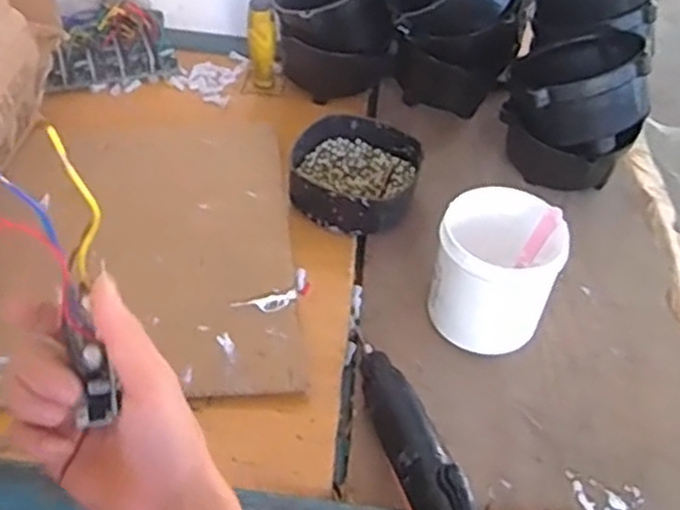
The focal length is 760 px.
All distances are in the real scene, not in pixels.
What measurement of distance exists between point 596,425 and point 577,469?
0.04 metres

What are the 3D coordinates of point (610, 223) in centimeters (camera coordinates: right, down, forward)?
(26.8, -3.1, 77.2)

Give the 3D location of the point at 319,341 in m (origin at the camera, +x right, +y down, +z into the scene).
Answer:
(-0.017, 0.073, 0.639)

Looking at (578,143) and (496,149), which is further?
(496,149)

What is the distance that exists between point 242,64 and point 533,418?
1.785 feet

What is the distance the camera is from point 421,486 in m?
0.51

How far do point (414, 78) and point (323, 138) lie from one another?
0.15 m

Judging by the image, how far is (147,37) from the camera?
90.1 cm

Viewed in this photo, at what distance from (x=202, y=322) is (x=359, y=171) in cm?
24.5

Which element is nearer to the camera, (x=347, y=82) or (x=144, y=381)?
(x=144, y=381)

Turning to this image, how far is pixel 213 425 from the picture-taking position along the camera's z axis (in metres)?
0.57

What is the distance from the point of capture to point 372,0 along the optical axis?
2.669ft

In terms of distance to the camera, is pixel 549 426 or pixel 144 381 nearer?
pixel 144 381

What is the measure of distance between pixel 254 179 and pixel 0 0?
0.28 metres

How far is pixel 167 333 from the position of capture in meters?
0.61

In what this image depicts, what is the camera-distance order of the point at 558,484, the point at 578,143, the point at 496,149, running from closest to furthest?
the point at 558,484
the point at 578,143
the point at 496,149

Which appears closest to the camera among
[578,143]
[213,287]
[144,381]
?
[144,381]

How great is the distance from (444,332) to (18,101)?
447 millimetres

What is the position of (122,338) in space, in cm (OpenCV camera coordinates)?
(-10.8, 4.2, 37.5)

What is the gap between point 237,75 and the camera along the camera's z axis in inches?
35.51

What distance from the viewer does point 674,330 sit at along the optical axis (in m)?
0.68

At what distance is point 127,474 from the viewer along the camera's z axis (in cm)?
38.8

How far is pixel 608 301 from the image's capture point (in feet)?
2.30
